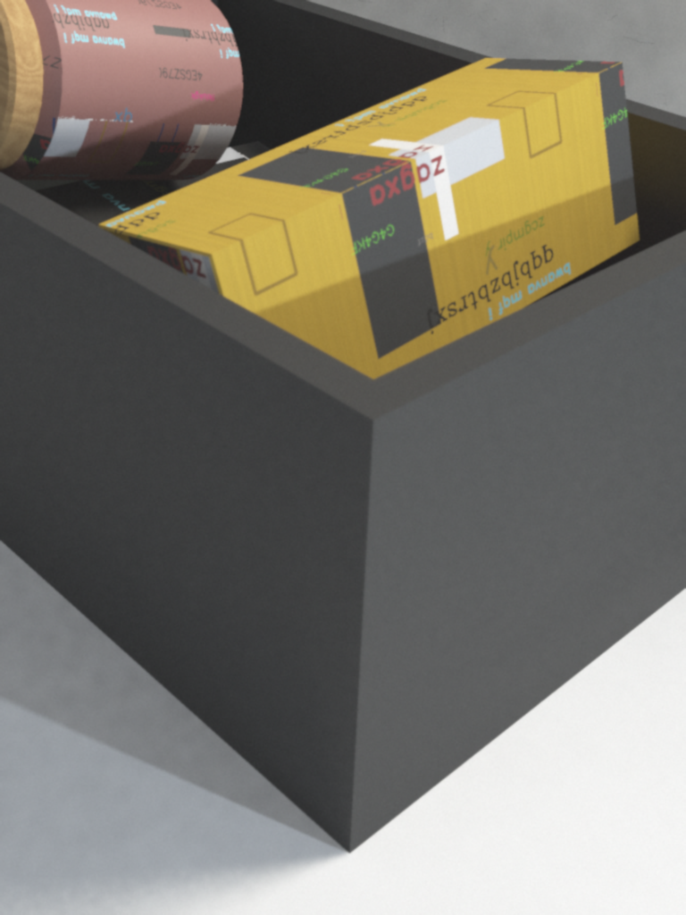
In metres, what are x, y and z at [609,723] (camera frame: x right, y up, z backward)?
(0.099, -0.099, -0.444)

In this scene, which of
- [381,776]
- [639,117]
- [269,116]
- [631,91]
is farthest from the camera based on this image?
[631,91]

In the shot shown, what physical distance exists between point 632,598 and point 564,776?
83mm

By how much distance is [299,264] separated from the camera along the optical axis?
0.384 metres

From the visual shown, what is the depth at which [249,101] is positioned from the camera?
67.1 centimetres

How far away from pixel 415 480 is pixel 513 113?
6.67 inches

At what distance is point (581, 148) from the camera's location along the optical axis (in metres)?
0.452

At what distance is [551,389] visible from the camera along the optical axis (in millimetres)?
352

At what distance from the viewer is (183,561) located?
0.401m

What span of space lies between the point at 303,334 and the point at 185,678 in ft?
0.445

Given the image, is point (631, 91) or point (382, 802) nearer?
point (382, 802)

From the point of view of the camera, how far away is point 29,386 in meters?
0.437

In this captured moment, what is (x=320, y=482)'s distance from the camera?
32.4 cm

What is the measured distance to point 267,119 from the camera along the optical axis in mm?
666

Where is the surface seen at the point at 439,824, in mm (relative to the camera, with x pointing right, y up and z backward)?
(32, -124, -404)

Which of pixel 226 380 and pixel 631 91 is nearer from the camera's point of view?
pixel 226 380

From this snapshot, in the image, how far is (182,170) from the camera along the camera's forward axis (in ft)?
1.765

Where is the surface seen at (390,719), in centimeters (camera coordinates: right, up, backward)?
(1.5, -8.2, -37.2)

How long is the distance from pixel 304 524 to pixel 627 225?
22.1cm

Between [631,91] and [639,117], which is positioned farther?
[631,91]

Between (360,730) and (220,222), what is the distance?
0.167 meters

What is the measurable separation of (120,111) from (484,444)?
0.238m

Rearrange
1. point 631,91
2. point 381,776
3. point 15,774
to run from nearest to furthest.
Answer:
point 381,776
point 15,774
point 631,91
